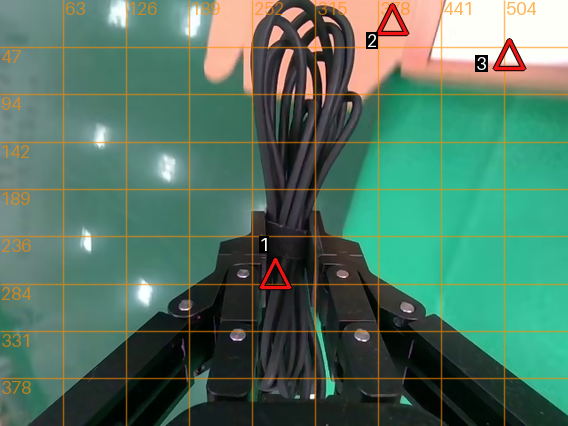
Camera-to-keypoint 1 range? It's roughly 15.7 centimeters from the lens.
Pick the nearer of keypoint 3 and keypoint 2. Keypoint 3, by the look of it.
